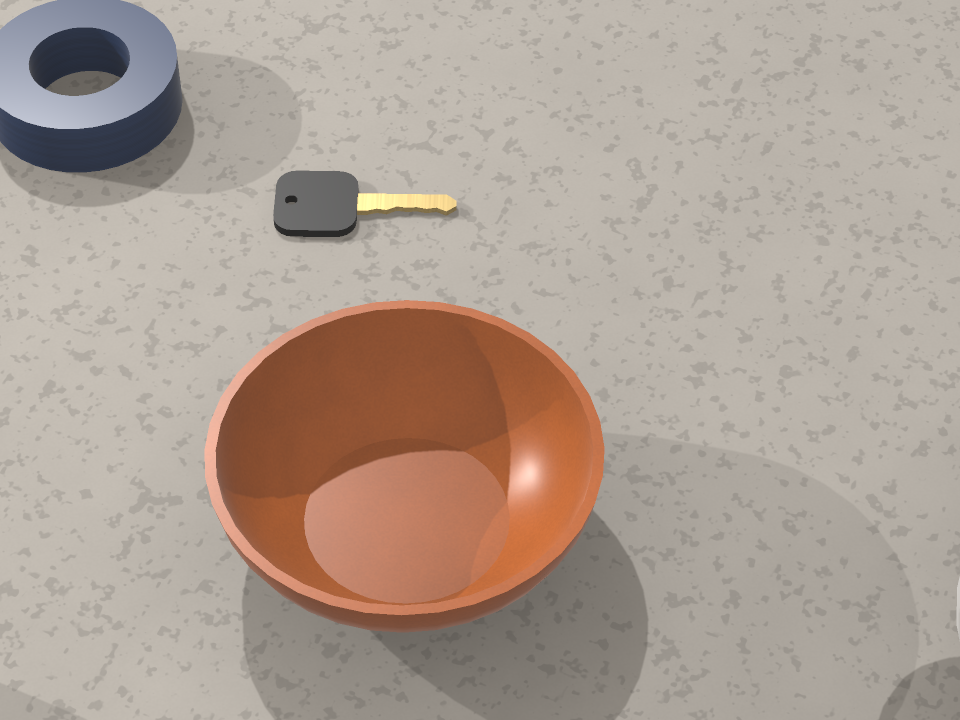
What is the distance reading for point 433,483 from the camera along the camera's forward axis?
2.231 feet

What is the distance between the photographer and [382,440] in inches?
27.15

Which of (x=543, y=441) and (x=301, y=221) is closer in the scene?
(x=543, y=441)

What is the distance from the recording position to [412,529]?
67.0 centimetres

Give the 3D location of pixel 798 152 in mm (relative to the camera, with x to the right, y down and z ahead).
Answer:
(101, -66, 771)

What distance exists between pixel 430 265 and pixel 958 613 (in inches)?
7.68

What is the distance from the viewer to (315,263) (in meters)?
0.740

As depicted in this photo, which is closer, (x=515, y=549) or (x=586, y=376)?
(x=515, y=549)

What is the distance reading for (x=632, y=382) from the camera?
70.9 cm

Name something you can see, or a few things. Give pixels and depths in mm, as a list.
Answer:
- bowl (404, 464): 684 mm

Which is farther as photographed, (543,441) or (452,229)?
(452,229)

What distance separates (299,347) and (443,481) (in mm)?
55

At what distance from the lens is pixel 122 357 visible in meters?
0.715

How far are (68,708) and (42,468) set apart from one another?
0.266 ft

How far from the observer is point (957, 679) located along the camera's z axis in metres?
0.643

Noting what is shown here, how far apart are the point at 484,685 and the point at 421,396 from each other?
92 millimetres

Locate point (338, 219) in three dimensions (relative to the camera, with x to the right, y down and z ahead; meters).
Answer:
(-0.044, -0.043, 0.747)

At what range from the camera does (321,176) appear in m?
0.759
